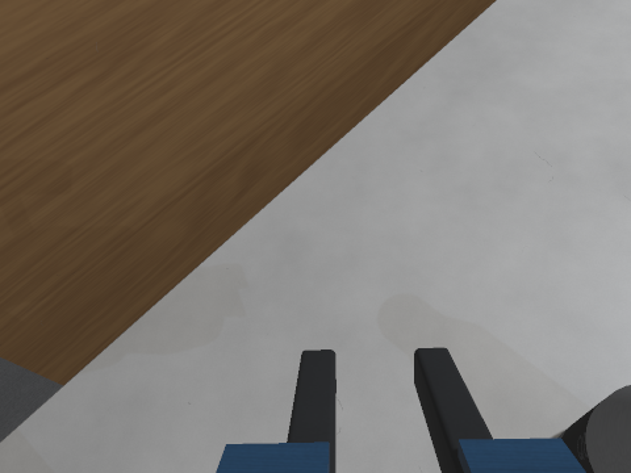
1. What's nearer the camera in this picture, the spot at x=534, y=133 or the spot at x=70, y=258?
Going with the spot at x=534, y=133.
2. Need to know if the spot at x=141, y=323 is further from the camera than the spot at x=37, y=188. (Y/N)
N
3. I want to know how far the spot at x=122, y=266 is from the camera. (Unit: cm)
It's about 63 centimeters away.
